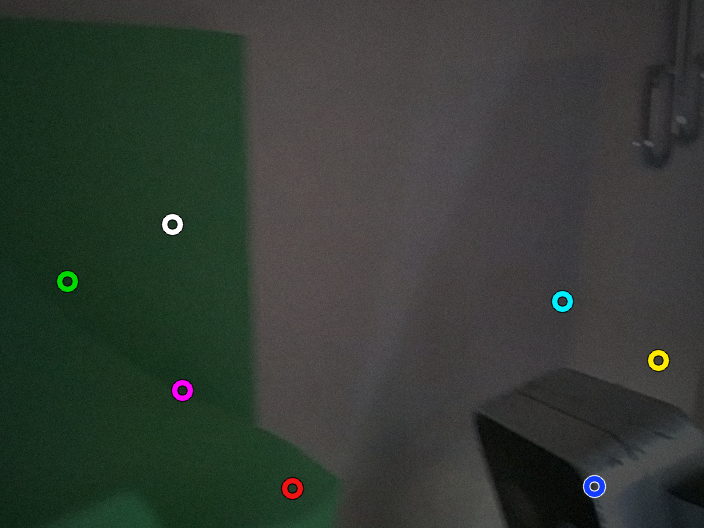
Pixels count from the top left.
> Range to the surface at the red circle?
12.5 cm
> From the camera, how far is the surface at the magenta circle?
11.0 cm
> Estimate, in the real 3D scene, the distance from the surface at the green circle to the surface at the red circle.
5.7 cm
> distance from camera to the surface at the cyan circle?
26.6 cm
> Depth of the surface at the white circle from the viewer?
10.6 cm
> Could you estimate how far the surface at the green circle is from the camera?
9.1 cm
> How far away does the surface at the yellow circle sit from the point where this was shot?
42.7 cm
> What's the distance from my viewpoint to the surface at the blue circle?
12.2 cm
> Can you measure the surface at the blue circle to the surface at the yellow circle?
33.4 cm
